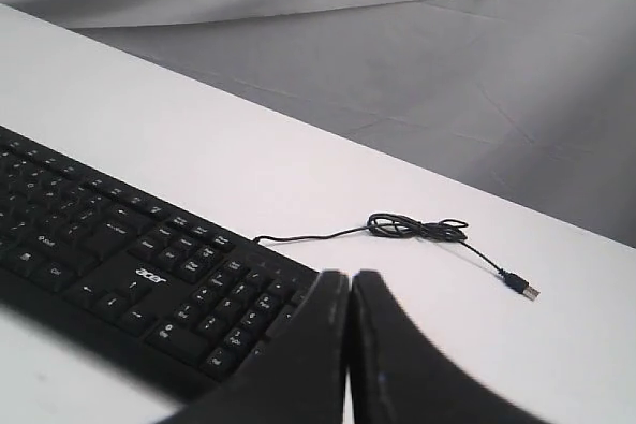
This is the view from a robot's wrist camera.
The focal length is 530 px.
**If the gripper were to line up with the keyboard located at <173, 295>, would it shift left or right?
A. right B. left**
B. left

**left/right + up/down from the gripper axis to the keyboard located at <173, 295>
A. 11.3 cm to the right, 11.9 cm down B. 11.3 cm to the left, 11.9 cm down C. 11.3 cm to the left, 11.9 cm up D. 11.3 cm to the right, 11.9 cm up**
B. 11.3 cm to the left, 11.9 cm down

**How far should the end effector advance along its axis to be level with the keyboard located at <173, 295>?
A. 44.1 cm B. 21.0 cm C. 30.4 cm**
B. 21.0 cm

